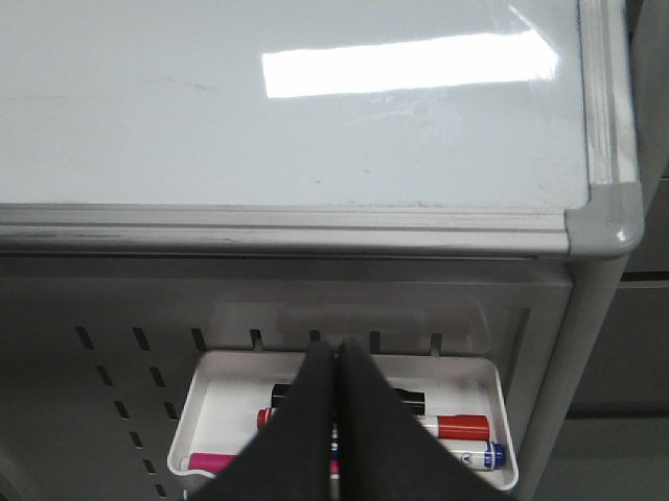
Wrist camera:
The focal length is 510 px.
sideways move to the white tray at (491, 381) (cm; count right as positive) = 10.2
gripper approach offset of the white tray at (491, 381) (cm) = 18.1
